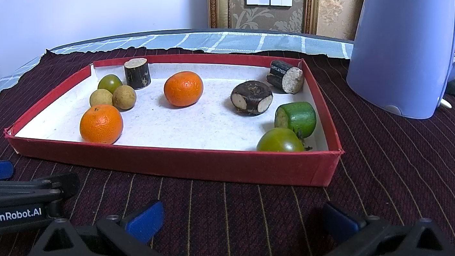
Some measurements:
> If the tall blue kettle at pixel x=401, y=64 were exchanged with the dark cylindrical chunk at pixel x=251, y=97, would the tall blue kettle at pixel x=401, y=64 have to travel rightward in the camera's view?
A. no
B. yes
A. no
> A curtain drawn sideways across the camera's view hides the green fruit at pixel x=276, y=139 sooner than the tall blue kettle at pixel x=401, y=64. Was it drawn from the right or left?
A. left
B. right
A. left
